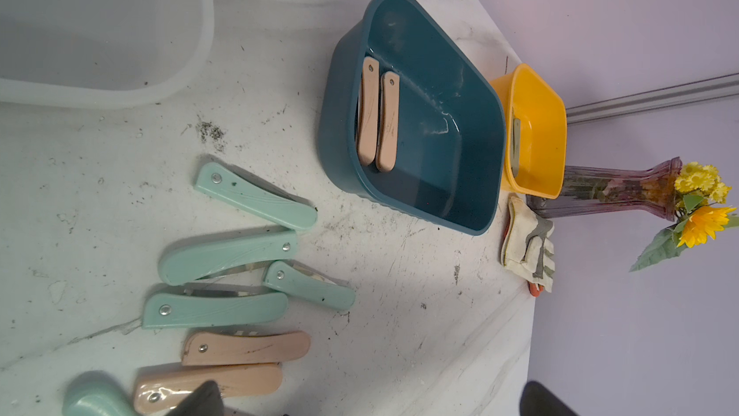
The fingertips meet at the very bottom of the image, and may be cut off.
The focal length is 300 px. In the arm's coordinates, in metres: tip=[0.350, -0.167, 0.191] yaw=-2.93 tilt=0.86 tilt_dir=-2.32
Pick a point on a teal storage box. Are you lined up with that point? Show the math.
Teal storage box: pixel (442, 183)
Where the gripper would land, going straight down: (219, 302)
Error right in the image ≈ 0.274 m
Error up in the image ≈ 0.103 m
Image right, in the arm's axes = (cos(yaw), sin(yaw)) = (cos(-2.93), sin(-2.93)) = (-0.978, -0.210)
Image up, in the arm's axes = (-sin(yaw), cos(yaw)) = (0.210, -0.978)
Move = error right × image right + error up × image up = 0.274 × (-0.978, -0.210) + 0.103 × (0.210, -0.978) = (-0.246, -0.158) m
Target = tip + move = (0.350, -0.167) + (-0.246, -0.158) = (0.104, -0.325) m
Length of the move = √((-0.246)² + (-0.158)²) = 0.292 m
Lined up (within 0.02 m)? 0.292 ≥ 0.02, so no
